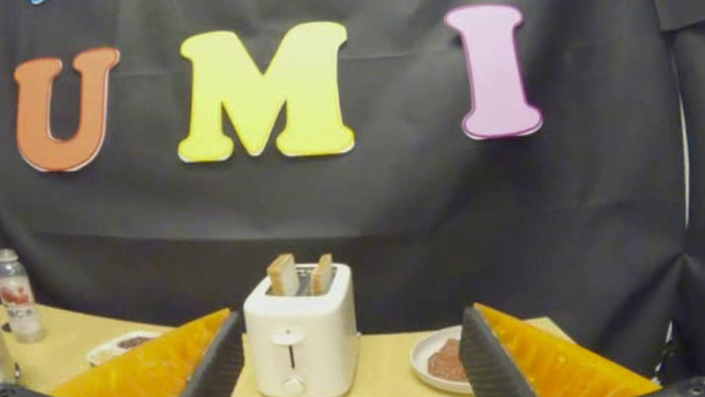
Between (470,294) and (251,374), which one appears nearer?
(251,374)

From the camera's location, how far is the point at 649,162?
0.78m

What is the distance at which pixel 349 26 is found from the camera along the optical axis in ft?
2.73

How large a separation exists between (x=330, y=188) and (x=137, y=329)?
0.51 m

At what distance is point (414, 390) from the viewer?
545mm

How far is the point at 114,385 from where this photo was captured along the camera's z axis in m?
0.09

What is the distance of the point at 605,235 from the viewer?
0.81 m

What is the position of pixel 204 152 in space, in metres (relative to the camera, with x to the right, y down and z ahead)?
(-0.300, -0.099, 0.843)

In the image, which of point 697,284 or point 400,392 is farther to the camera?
point 697,284

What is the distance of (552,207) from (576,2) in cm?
51.4

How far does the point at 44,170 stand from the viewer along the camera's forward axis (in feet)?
2.69

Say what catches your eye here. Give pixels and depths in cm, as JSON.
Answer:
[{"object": "white toaster", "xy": [300, 328], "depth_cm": 50.8}, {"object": "small bottle", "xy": [16, 299], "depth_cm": 59.2}]

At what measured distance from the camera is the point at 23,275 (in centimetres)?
61.2

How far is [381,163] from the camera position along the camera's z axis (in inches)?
32.50

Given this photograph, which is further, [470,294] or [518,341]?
[470,294]

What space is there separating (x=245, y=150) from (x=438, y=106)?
1.280ft

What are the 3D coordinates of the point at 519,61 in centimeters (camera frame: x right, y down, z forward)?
(33.7, -30.0, 78.5)

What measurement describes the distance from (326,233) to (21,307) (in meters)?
0.61
